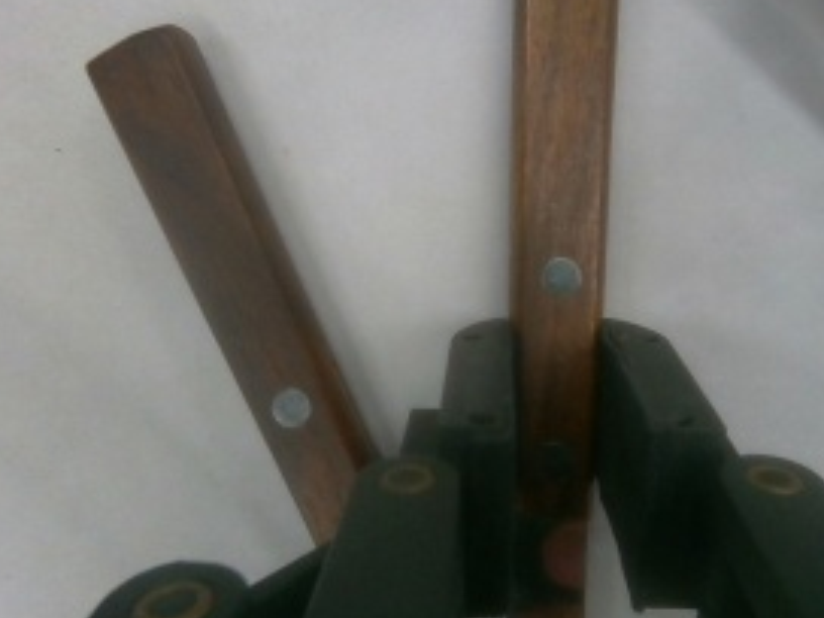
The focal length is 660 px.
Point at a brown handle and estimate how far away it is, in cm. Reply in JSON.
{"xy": [149, 77], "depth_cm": 9.8}
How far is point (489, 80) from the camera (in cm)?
10.9
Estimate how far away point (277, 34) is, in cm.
10.8
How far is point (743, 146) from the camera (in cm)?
10.9
